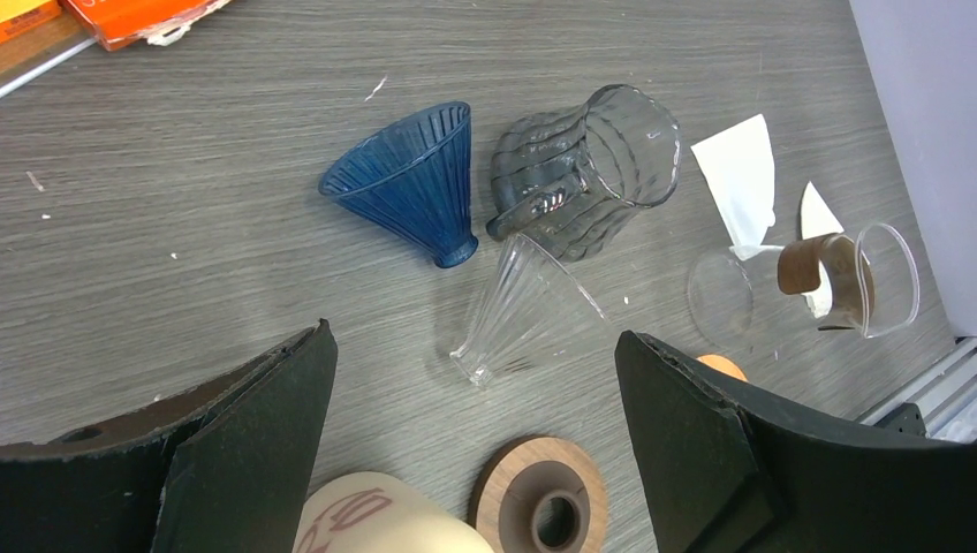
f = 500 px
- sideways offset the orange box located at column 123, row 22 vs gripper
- 17 cm to the left
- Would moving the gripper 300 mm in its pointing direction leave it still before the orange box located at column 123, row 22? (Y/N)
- N
